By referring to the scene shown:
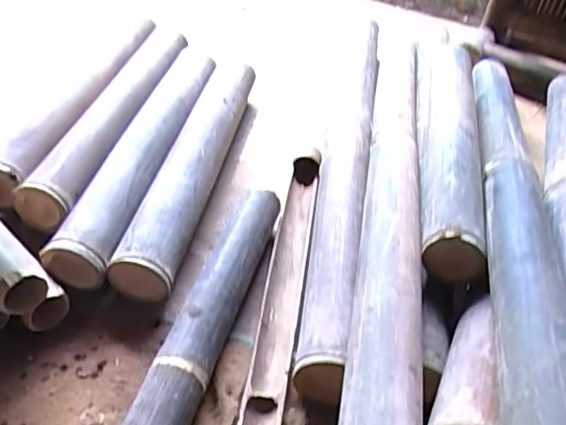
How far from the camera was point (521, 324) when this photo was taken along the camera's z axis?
1.619ft

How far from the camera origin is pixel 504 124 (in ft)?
2.931

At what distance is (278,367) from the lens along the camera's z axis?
0.647 metres

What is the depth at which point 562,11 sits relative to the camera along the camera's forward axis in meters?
1.273

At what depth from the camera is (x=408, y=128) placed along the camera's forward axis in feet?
2.950

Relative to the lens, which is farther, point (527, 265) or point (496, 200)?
point (496, 200)

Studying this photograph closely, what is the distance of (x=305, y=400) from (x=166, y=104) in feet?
1.734

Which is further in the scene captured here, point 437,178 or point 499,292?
point 437,178

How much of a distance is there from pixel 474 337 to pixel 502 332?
8.1 cm

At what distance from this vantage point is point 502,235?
0.625 meters

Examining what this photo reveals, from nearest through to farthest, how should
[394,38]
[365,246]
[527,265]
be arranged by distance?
[527,265] → [365,246] → [394,38]

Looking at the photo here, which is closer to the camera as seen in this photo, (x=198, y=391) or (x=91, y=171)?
(x=198, y=391)

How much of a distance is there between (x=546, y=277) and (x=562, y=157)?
1.237 ft

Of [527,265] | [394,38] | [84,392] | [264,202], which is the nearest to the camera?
[527,265]

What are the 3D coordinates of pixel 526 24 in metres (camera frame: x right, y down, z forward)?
(0.568, -0.438, 1.328)

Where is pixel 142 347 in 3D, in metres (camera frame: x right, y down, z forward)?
(-0.166, 0.159, 0.671)

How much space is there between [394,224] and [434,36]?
2.247 ft

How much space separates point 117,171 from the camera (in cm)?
77.2

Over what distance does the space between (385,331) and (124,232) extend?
1.184 feet

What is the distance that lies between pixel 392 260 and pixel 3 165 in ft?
1.715

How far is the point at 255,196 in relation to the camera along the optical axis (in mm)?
799

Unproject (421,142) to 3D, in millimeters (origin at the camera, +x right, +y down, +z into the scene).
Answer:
(218, -110, 895)

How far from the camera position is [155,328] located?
682 millimetres
